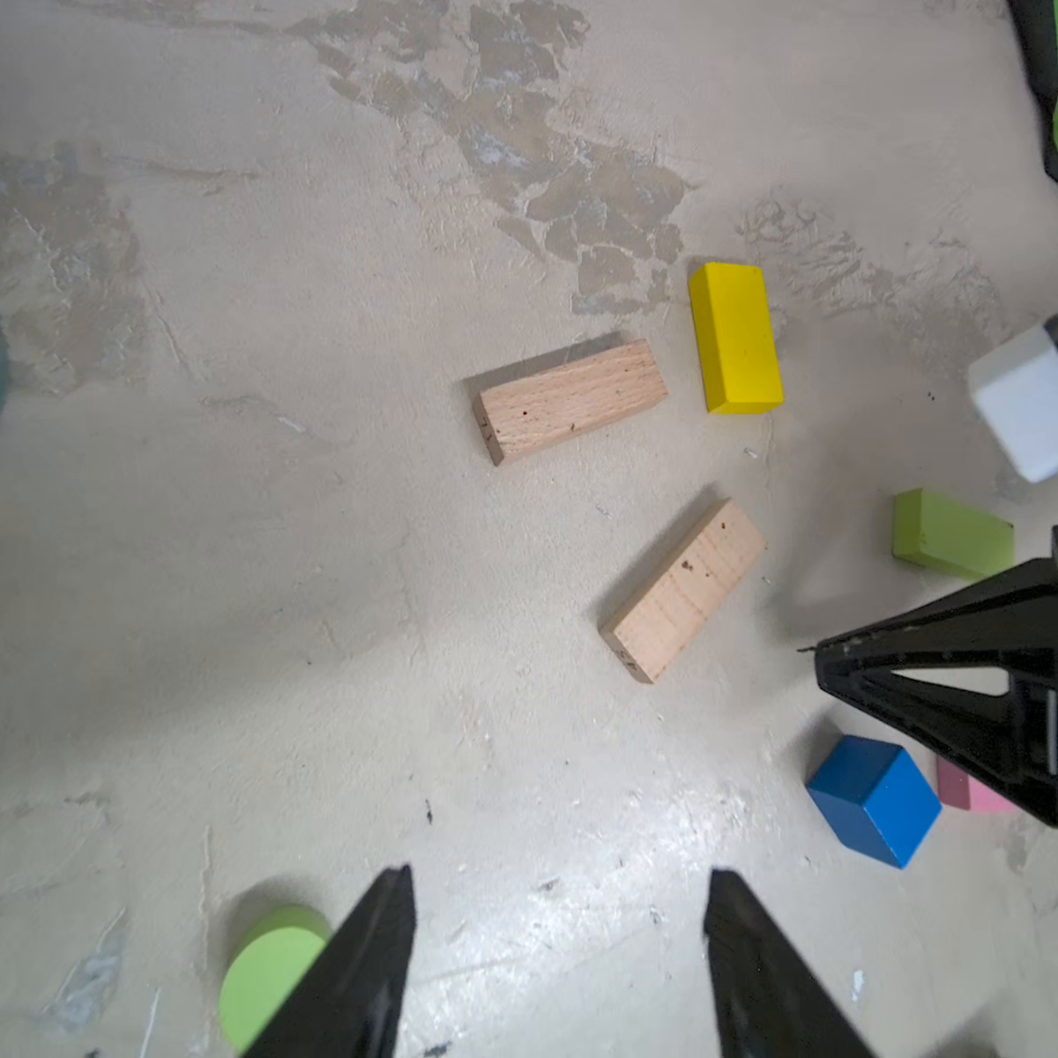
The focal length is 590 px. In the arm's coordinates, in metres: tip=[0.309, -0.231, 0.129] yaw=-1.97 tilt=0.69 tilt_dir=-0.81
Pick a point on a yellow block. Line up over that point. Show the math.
Yellow block: pixel (726, 288)
Spot straight below the gripper: (448, 724)
Offset right in the image ≈ 0.117 m
Offset up in the image ≈ 0.167 m
Image right, in the arm's axes = (cos(yaw), sin(yaw)) = (cos(-1.97), sin(-1.97)) = (-0.389, -0.921)
Image up, in the arm's axes = (-sin(yaw), cos(yaw)) = (0.921, -0.389)
Move = offset right × image right + offset up × image up = 0.117 × (-0.389, -0.921) + 0.167 × (0.921, -0.389) = (0.108, -0.173) m
Goal = tip + move = (0.309, -0.231) + (0.108, -0.173) = (0.417, -0.404) m
Length of the move = √(0.108² + (-0.173)²) = 0.204 m
Lined up before moving (within 0.02 m)? 0.204 ≥ 0.02, so no
